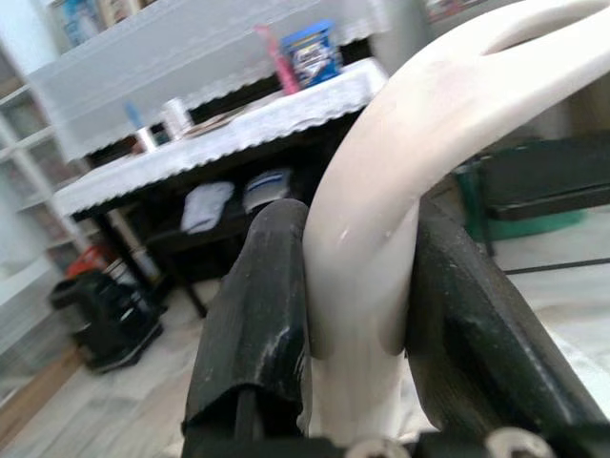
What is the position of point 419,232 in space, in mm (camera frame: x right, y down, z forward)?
(20, 2, 69)

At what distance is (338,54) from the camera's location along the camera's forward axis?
4.178 feet

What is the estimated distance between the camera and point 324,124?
116.7cm

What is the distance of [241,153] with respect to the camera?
4.146 feet

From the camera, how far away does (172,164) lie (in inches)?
52.49

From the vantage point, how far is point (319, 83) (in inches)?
45.92

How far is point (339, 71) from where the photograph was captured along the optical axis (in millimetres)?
1180

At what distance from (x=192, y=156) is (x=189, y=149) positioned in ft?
0.089

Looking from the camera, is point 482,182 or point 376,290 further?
point 482,182

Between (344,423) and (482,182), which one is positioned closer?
(344,423)

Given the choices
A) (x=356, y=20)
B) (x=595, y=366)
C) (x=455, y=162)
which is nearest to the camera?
(x=455, y=162)

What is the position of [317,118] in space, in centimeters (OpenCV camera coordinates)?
(2.9, -31.4, 115.4)

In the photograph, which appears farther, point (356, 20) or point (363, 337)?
point (356, 20)

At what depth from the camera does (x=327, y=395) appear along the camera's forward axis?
0.084m

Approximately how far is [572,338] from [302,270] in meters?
1.059

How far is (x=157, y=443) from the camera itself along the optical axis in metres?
1.057

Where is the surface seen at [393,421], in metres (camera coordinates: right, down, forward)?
(0.021, 0.050, 0.096)

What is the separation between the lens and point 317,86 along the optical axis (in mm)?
1156

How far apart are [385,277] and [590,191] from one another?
98.0 centimetres

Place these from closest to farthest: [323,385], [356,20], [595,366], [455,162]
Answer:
[455,162] < [323,385] < [595,366] < [356,20]

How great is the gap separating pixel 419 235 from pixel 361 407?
0.044 meters

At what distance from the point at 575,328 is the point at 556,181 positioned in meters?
0.352
